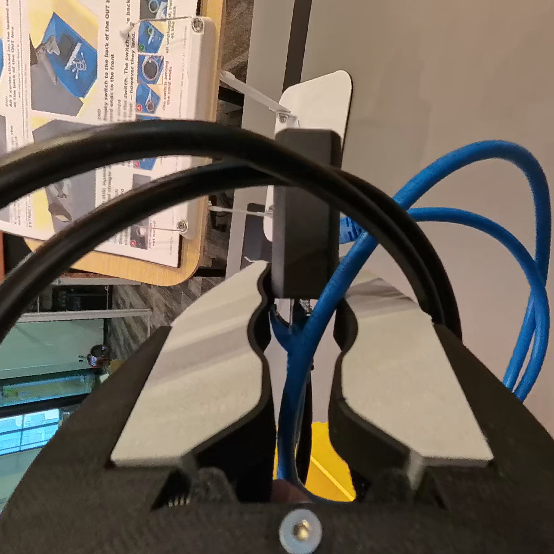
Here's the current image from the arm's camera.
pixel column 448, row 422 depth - 6 cm
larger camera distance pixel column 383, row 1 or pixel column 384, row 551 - Pixel column 383, row 1
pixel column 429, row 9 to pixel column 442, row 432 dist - 40 cm
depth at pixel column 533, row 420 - 6 cm
